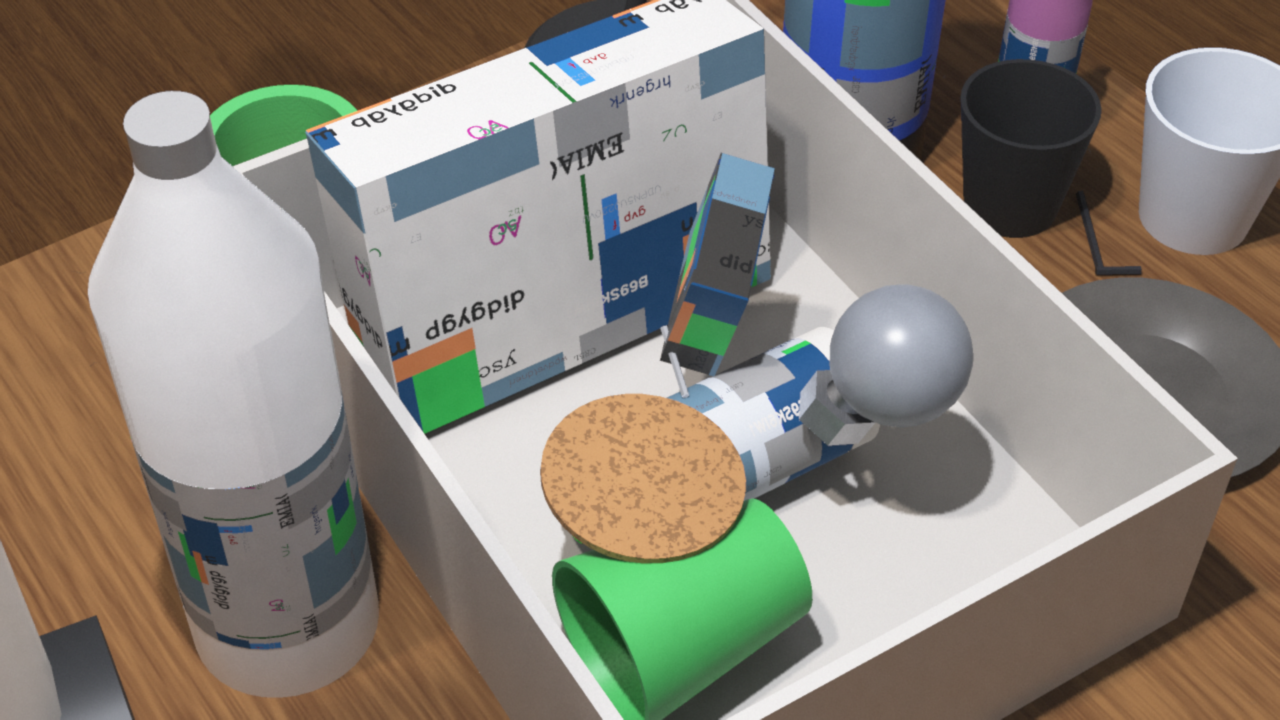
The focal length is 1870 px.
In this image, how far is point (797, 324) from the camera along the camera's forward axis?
3.347 ft

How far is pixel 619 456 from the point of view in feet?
2.770

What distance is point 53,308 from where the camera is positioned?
1.031m

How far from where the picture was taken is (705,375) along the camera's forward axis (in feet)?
3.264

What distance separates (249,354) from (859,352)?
0.936ft

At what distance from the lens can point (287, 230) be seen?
0.712 m

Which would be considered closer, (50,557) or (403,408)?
(403,408)

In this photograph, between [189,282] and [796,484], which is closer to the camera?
[189,282]

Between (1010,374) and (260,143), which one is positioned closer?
(1010,374)

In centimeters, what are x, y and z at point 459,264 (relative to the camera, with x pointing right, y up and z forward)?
(-8.8, 4.6, 90.7)

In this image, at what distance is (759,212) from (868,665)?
0.249 m

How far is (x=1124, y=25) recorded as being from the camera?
7.460 ft

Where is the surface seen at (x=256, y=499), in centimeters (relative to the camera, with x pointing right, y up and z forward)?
(-15.5, -5.7, 75.7)

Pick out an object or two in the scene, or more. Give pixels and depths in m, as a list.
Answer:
- box (536,200): 0.911 m

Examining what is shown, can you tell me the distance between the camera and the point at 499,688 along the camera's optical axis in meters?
0.850

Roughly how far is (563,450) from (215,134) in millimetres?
342

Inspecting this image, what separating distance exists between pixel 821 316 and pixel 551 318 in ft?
0.520

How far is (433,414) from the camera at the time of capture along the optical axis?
95.3 centimetres
